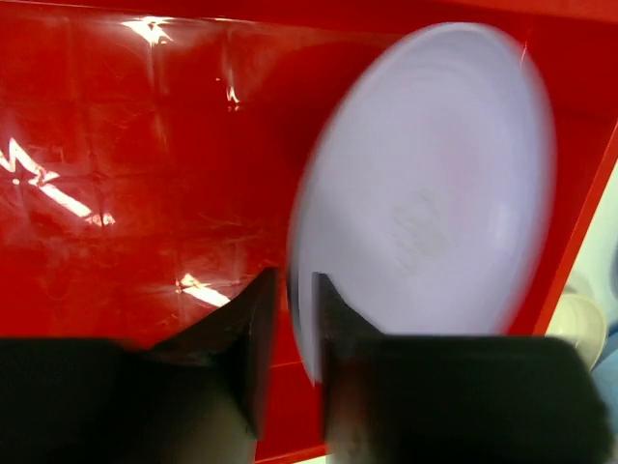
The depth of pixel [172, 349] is 0.07 meters.
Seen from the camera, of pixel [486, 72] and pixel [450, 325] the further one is pixel [450, 325].
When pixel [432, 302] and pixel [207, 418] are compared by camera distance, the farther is pixel [432, 302].
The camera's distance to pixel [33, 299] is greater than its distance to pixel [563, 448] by 0.20 meters.
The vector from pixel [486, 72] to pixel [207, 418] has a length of 0.18 meters.
